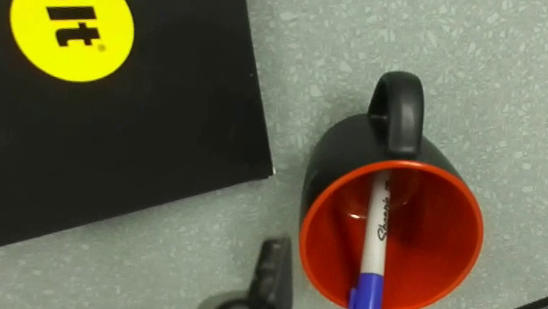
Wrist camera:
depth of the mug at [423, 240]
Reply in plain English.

About 0.287 m from the camera.

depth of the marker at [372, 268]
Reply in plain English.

About 0.260 m from the camera.

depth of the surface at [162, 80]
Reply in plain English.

About 0.271 m from the camera.

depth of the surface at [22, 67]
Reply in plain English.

About 0.254 m from the camera.

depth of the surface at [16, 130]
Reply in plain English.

About 0.262 m from the camera.

